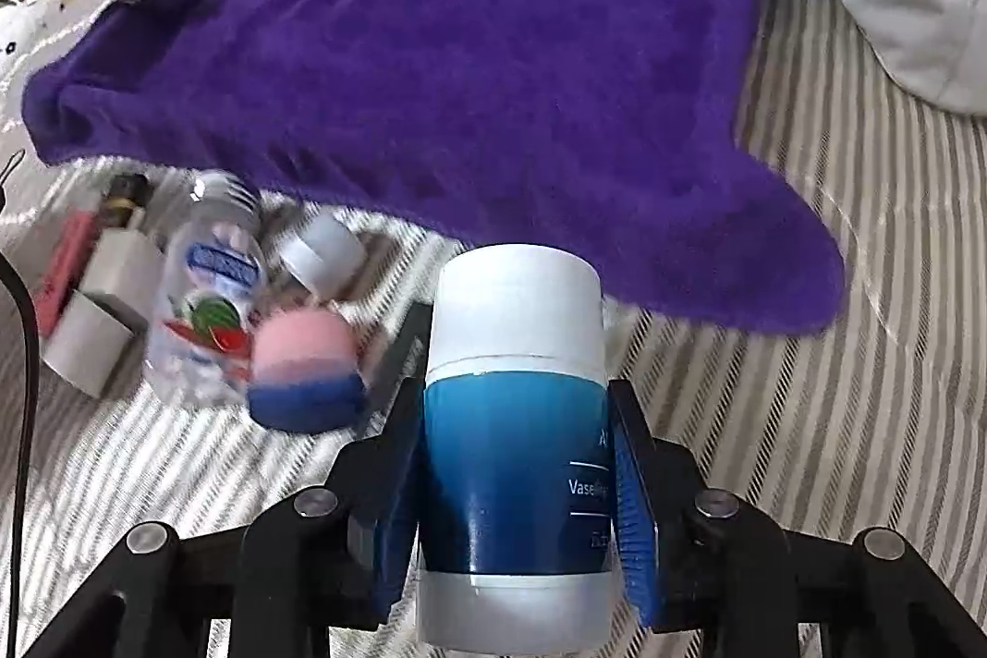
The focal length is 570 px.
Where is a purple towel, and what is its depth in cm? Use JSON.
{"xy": [481, 56], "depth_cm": 23.1}
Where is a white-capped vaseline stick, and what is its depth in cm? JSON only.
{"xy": [517, 486], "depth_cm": 8.5}
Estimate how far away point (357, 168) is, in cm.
17.9
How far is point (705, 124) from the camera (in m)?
0.164
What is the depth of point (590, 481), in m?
0.089
